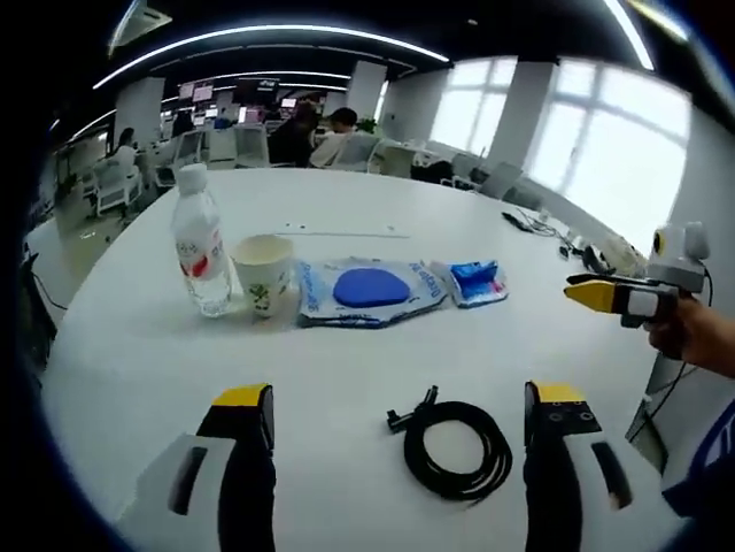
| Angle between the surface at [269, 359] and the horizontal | 0° |
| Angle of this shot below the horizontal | 35° |
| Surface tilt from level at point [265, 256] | 3° |
